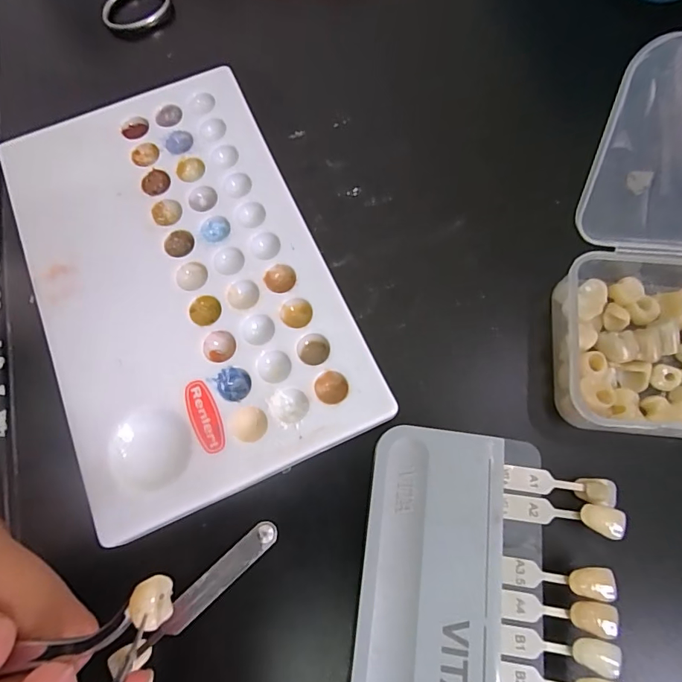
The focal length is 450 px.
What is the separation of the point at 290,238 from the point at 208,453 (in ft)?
0.246

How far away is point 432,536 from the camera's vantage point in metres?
0.124

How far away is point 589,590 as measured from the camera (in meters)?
0.120

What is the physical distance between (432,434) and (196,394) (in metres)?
0.074

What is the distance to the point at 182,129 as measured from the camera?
0.556 ft

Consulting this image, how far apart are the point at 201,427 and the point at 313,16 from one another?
0.284 meters

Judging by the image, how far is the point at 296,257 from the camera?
15.1 centimetres

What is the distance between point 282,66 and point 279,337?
0.849 ft

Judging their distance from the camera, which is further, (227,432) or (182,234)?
(182,234)

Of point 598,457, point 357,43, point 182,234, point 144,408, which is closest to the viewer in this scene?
point 144,408

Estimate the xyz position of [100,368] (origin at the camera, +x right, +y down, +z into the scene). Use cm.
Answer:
(-7.6, 0.9, 14.0)

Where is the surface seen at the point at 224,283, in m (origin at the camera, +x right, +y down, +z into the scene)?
(-0.039, -0.019, 0.149)

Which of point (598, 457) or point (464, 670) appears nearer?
point (464, 670)

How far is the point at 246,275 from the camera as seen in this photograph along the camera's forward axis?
150mm

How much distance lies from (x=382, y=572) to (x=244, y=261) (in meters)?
0.105

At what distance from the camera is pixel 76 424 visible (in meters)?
0.134

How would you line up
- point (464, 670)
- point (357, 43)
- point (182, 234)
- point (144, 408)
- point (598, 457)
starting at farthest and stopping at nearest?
point (598, 457)
point (357, 43)
point (182, 234)
point (144, 408)
point (464, 670)

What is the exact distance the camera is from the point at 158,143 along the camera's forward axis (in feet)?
0.548

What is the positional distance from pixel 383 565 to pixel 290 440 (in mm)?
43

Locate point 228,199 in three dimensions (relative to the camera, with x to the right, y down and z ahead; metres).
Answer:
(-0.040, -0.050, 0.159)

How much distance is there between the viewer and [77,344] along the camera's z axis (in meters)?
0.142

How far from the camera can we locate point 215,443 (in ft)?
0.434
